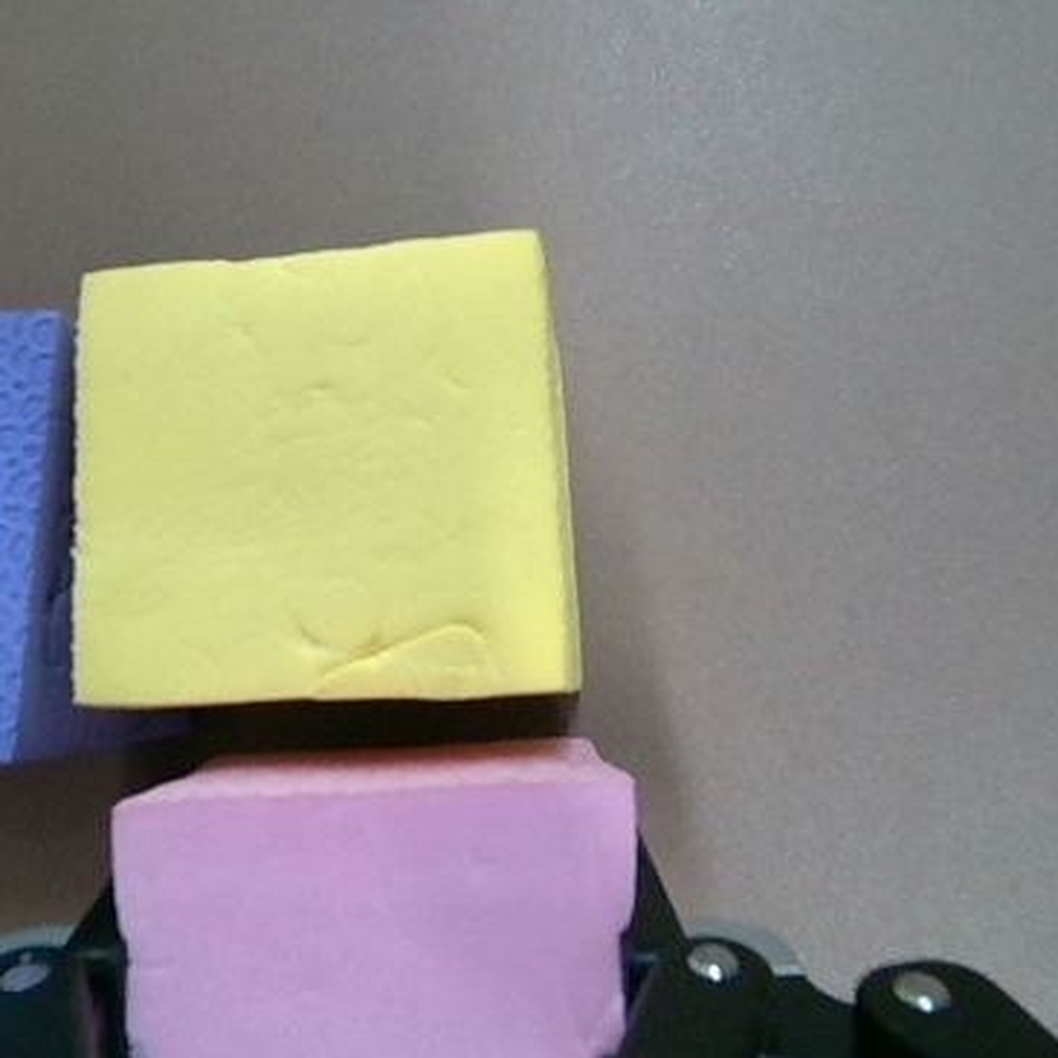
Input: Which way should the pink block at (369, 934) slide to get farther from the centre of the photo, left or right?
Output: left
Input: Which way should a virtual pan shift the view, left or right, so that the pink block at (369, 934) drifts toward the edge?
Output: right
